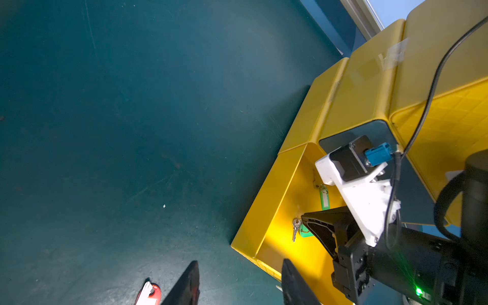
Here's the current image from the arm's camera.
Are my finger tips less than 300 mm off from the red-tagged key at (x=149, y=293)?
yes
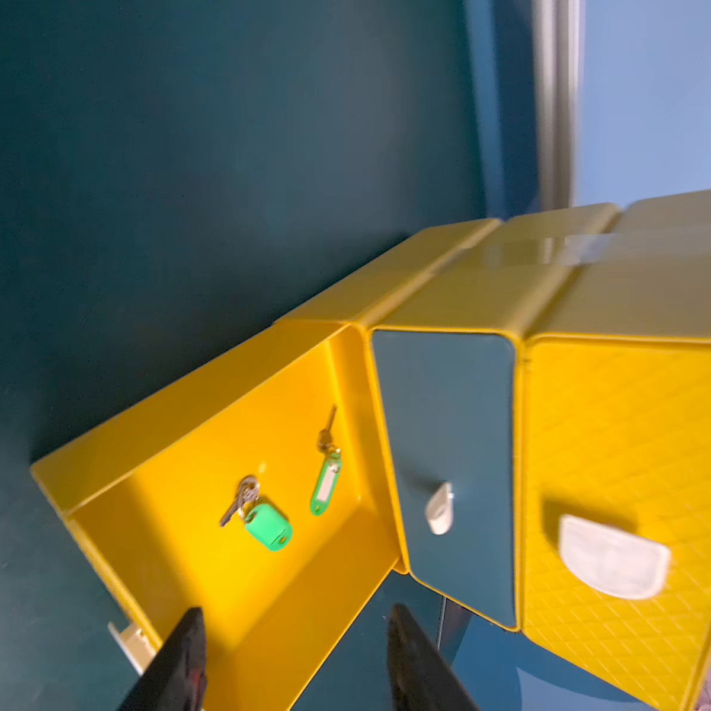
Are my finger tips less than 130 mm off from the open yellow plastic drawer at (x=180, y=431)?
yes
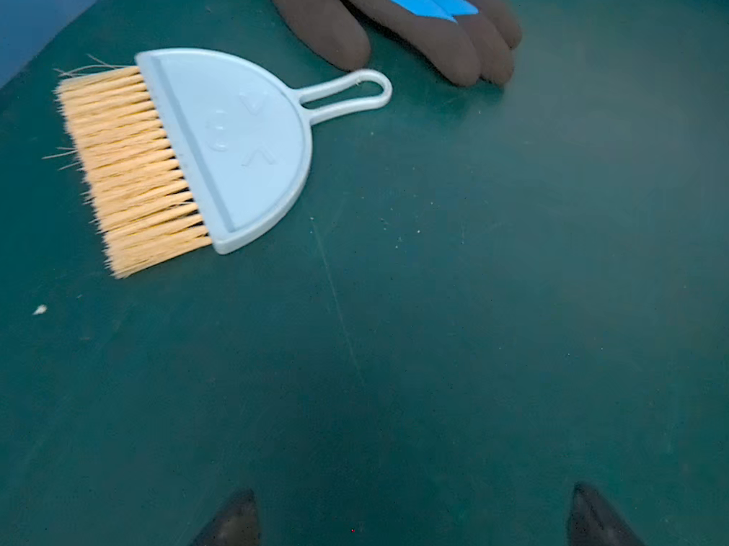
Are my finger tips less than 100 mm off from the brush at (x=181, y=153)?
no
